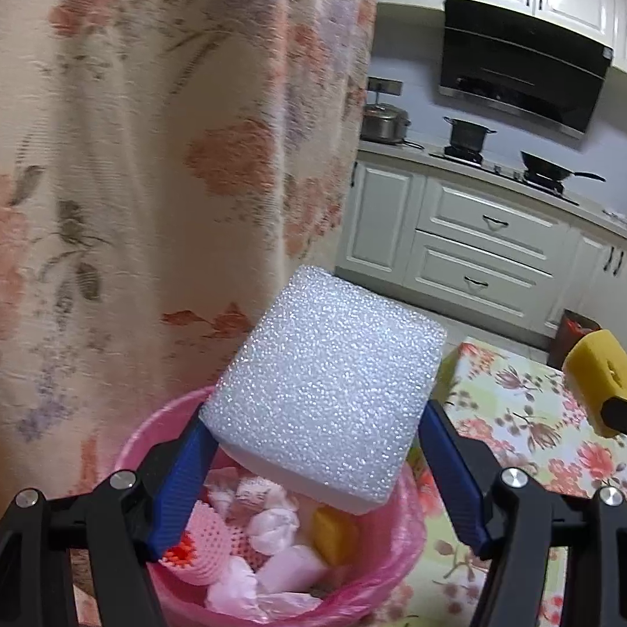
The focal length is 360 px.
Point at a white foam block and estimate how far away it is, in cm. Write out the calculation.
Pixel: (319, 404)
Opposite edges: (239, 349), (416, 429)
Size in pixels = sqrt((416 - 239)^2 + (429 - 349)^2) = 194 px
Actual size ≈ 5.9 cm
Distance = focal length * actual size / size in pixels = 360 * 5.9 / 194 = 10.9 cm
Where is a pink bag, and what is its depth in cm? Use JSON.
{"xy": [390, 530], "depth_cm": 23.0}
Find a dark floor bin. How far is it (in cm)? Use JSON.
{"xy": [574, 325], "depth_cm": 138.7}
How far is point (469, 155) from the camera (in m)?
1.573
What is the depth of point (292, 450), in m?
0.094
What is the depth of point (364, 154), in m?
1.598
